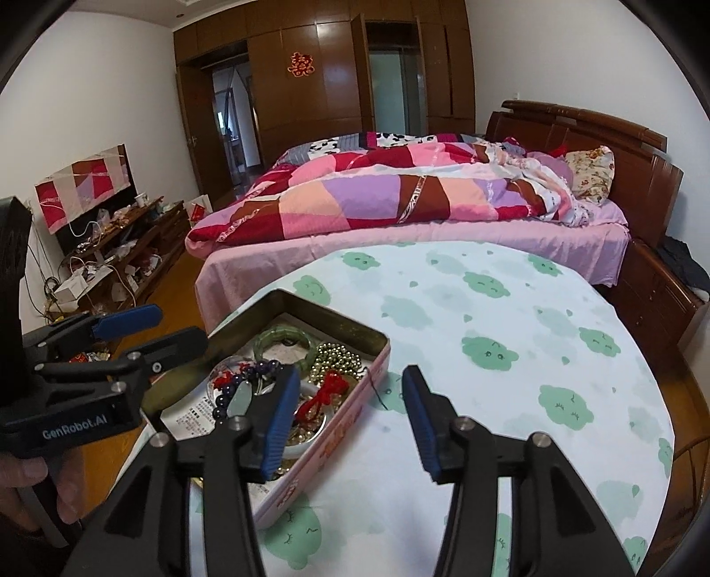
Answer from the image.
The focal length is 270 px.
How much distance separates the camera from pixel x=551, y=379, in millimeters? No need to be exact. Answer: 217
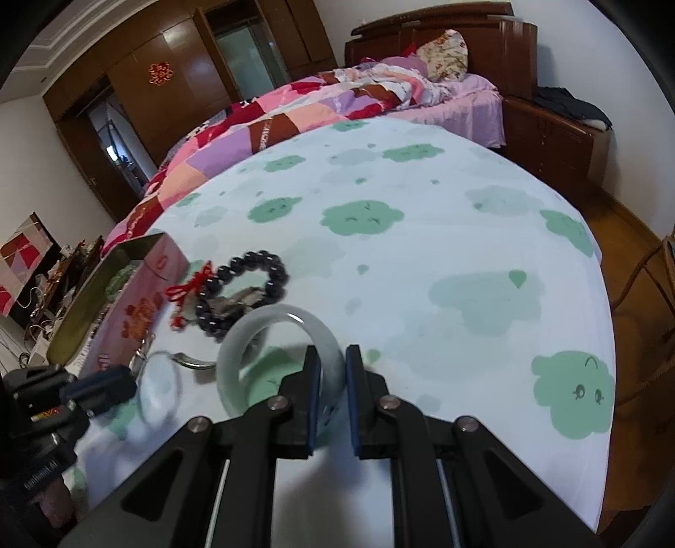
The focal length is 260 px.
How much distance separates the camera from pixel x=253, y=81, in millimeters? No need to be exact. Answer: 2775
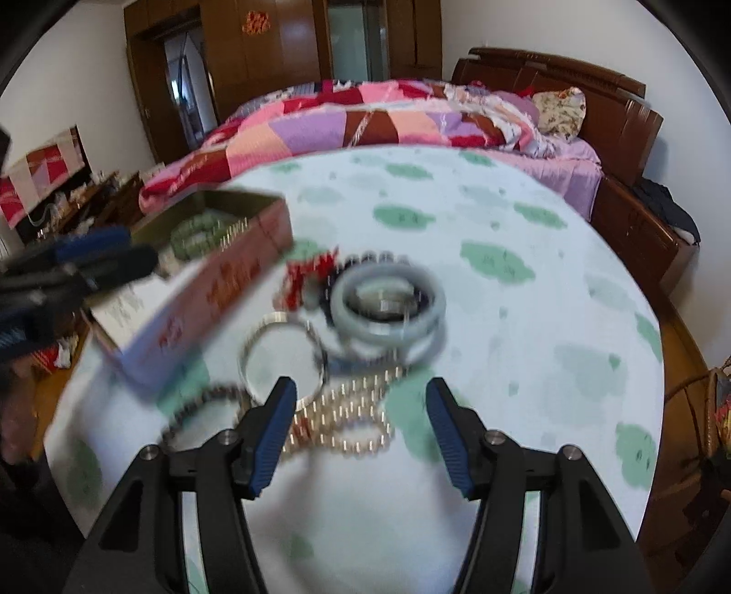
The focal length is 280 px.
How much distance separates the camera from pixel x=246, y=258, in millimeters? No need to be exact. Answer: 211
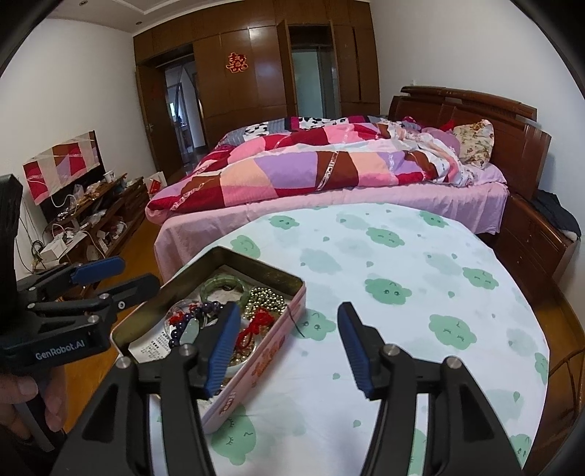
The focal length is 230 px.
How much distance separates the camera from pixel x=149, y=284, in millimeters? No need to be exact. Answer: 138
